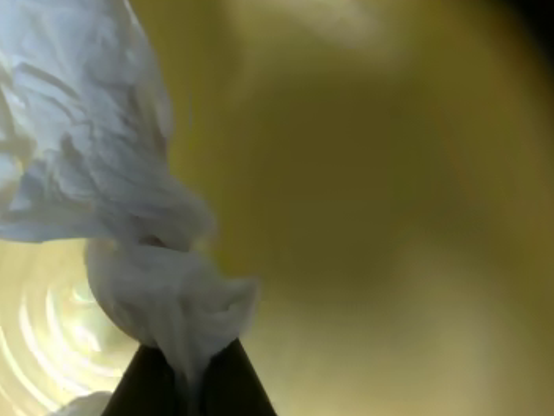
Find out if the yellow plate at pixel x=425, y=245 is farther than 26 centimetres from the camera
no
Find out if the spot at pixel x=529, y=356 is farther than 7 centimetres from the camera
yes
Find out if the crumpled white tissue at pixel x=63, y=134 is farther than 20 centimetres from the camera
no
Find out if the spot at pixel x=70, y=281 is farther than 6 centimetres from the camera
yes
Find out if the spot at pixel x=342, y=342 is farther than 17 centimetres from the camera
no
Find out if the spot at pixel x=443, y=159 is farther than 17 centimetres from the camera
no
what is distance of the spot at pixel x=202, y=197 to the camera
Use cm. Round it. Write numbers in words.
eleven centimetres
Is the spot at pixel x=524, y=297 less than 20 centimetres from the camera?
yes
